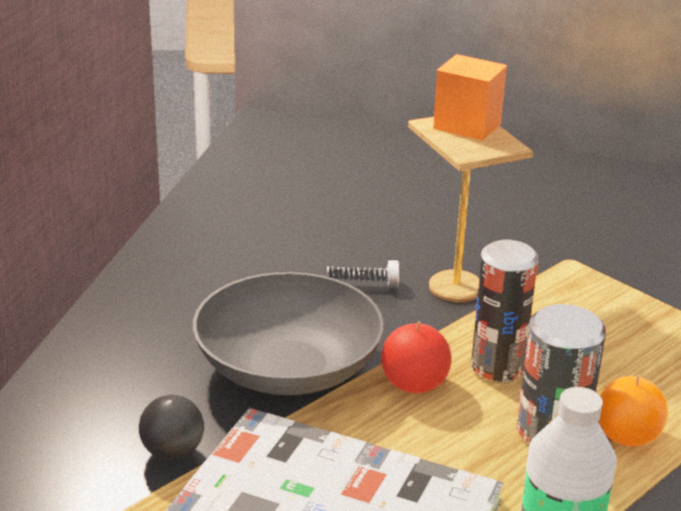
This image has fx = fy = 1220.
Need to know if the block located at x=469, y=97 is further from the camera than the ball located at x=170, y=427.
yep
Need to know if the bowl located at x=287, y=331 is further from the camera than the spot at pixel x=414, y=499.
yep
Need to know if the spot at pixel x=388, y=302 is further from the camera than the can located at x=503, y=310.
yep
